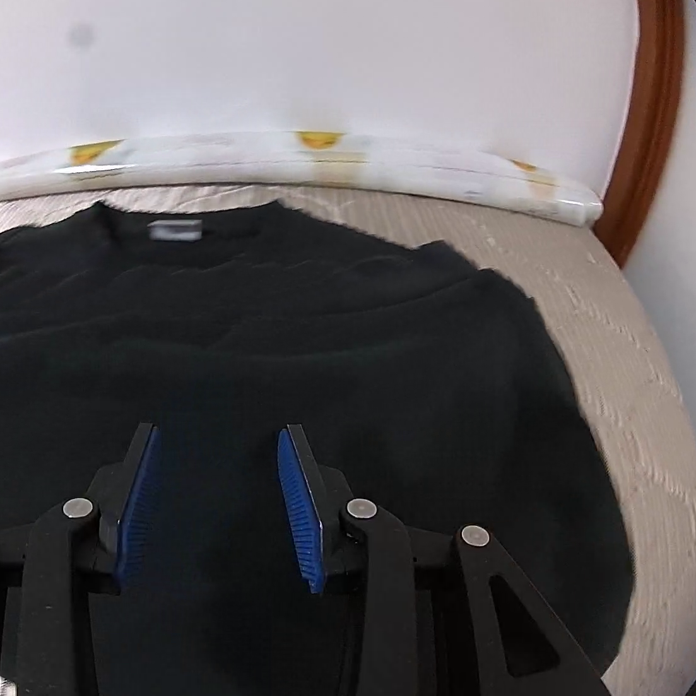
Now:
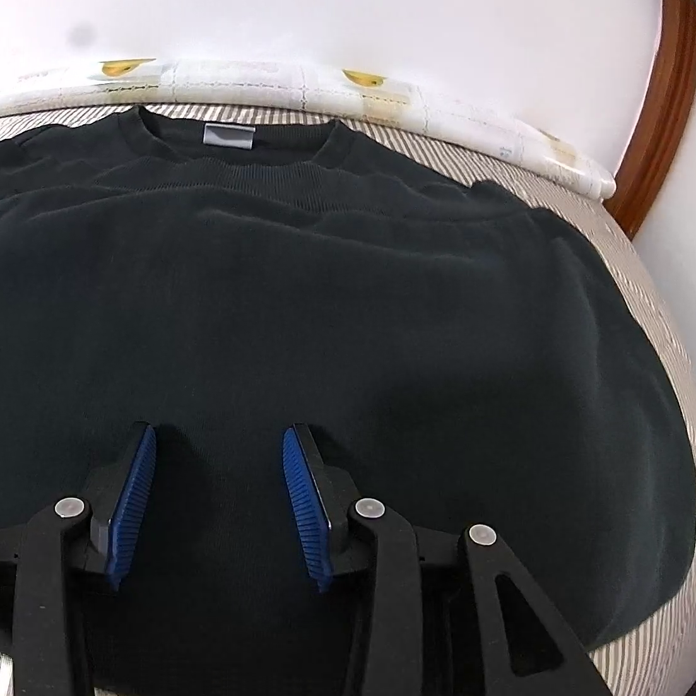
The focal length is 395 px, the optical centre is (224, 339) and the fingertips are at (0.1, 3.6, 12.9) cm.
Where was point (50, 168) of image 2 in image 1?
[21, 277]
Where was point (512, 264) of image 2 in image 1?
[449, 343]
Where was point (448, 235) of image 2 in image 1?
[378, 325]
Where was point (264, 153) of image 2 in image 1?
[208, 245]
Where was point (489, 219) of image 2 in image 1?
[426, 295]
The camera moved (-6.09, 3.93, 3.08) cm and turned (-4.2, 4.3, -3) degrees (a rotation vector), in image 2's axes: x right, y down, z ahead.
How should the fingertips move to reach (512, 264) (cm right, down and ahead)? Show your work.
In image 1: (449, 343)
Lens distortion: too large to triangulate
Estimated depth: about 16.3 cm
Right of the camera: about 15.0 cm
Down from the camera: about -3.9 cm
Offset = (right, down, depth) - fingertips = (15.0, -3.9, 16.3) - (0.1, 3.6, 12.9) = (14.9, -7.5, 3.4) cm
Between the fingers? no
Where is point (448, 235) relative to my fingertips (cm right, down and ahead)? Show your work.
In image 1: (378, 325)
Lens distortion: too large to triangulate
Estimated depth: about 17.8 cm
Right of the camera: about 11.7 cm
Down from the camera: about -5.5 cm
Offset = (right, down, depth) - fingertips = (11.7, -5.5, 17.8) - (0.1, 3.6, 12.9) = (11.6, -9.1, 4.9) cm
Between the fingers? no
